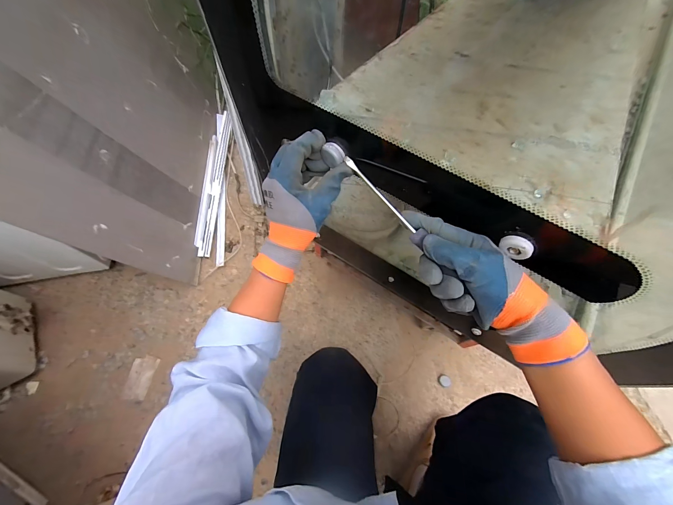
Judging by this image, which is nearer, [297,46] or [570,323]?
[570,323]

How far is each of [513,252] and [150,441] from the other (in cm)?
40.3

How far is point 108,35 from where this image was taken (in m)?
0.851

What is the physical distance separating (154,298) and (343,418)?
0.743 metres

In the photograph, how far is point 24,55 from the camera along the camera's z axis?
0.642 metres

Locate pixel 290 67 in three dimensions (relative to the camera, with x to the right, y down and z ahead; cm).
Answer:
(-11.9, -47.7, 72.9)

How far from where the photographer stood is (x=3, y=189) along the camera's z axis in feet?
1.903

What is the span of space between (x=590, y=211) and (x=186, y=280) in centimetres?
101.4

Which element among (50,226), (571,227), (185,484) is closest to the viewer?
(185,484)

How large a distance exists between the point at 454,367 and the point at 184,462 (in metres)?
0.786

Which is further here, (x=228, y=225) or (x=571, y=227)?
(x=228, y=225)

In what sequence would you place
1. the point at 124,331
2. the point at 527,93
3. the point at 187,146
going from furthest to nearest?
the point at 187,146 > the point at 124,331 > the point at 527,93

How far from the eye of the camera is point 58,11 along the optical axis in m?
0.735

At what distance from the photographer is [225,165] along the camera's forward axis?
3.788ft

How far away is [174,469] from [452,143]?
40.0cm

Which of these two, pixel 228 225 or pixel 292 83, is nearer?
pixel 292 83

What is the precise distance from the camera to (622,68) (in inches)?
17.20

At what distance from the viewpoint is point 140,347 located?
88.2 cm

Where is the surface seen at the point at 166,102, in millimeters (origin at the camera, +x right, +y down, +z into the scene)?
(-586, -516, 973)

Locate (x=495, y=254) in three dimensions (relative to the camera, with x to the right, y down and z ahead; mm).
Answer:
(154, 2, 274)

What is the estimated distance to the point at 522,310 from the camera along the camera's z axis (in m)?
0.257

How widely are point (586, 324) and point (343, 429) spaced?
49.7 cm

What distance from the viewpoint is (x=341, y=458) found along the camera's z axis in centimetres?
57.4
